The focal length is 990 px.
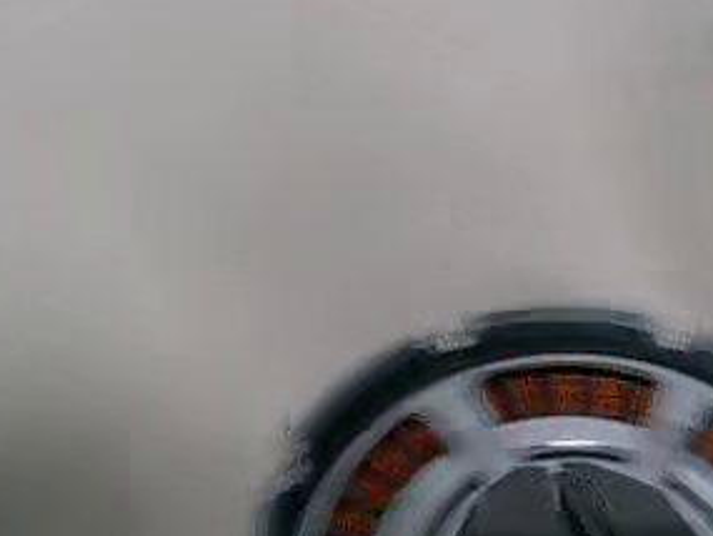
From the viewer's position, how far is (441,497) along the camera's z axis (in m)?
0.12

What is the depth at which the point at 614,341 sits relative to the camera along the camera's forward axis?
122mm

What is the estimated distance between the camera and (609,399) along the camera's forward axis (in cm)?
12.1

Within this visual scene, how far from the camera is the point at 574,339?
0.12 meters

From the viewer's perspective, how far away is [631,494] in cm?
7.9
